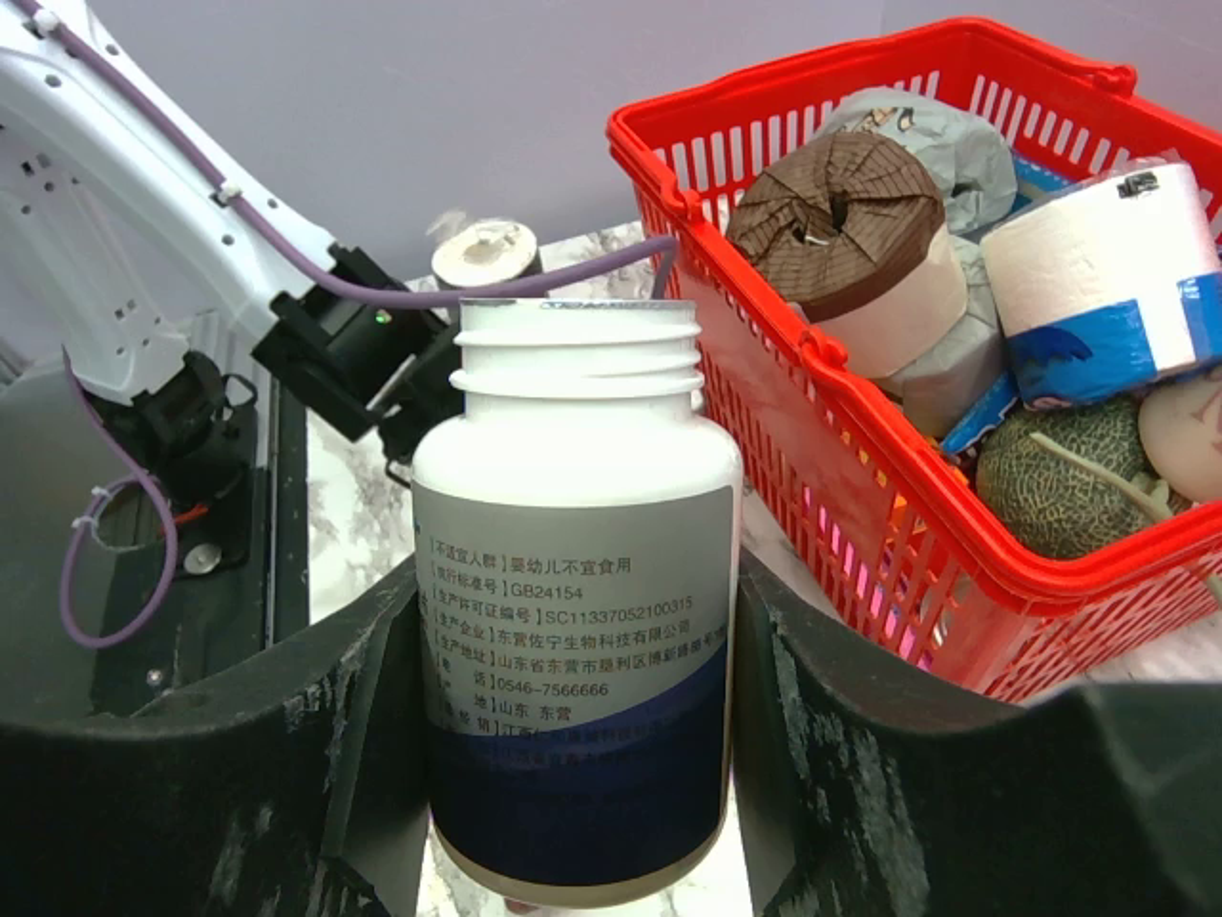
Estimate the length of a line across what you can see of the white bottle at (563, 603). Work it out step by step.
True size ~ 4.5 cm
Edges: (422, 603), (732, 603)
Apparent size = 732 - 422 = 310 px
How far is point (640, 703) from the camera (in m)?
0.101
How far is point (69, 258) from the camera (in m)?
0.454
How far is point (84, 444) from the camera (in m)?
0.724
